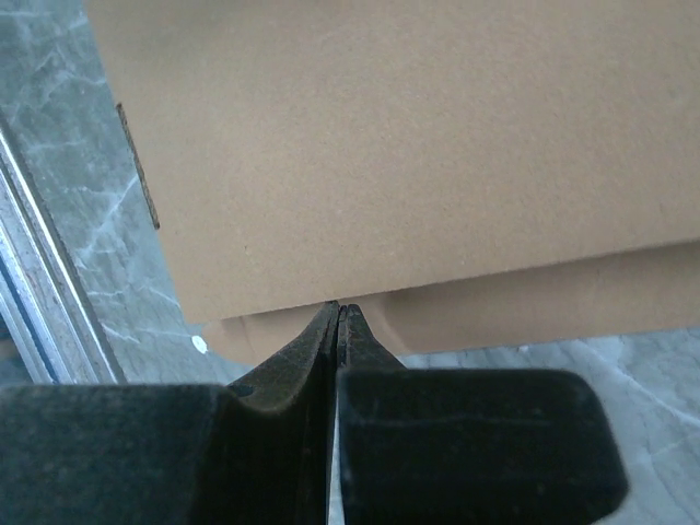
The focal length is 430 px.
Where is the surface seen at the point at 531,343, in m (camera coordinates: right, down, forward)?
(0.058, 0.028, 0.144)

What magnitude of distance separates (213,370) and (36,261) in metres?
0.149

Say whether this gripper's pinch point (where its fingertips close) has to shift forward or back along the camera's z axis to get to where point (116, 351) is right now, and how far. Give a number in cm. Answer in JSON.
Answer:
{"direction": "forward", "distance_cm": 10.3}

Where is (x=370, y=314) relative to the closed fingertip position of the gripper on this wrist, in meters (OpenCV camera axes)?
(0.008, 0.004, 0.012)

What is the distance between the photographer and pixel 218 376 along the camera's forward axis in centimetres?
21.9

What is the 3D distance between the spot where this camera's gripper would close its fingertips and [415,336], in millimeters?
28

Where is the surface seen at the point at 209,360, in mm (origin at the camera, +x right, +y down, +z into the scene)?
(-76, 52, 219)

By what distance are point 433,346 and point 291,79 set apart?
0.333 ft

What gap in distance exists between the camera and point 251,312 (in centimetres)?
15.5

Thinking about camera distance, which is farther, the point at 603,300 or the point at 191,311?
the point at 191,311

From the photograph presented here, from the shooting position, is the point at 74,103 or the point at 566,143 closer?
the point at 566,143

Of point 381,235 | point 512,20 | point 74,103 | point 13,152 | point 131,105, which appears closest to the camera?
point 512,20

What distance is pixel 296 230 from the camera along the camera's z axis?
13.9cm

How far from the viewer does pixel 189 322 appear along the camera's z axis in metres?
0.170

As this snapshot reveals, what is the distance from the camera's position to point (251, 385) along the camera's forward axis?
7.9cm

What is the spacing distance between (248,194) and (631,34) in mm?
112

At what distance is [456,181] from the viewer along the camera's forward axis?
11.4 cm

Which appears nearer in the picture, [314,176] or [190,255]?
[314,176]

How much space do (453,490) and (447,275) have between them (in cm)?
9.5

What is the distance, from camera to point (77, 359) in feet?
0.895

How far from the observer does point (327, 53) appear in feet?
0.401

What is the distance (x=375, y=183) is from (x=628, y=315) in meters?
0.086

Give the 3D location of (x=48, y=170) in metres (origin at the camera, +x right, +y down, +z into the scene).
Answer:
(-0.177, -0.051, 0.244)

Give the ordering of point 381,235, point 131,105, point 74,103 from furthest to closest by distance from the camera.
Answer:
point 74,103, point 131,105, point 381,235

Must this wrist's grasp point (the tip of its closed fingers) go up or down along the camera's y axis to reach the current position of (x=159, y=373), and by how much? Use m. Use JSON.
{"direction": "down", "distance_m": 0.047}

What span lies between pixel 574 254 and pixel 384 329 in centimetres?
7.6

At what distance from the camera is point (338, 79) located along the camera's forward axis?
0.123 metres
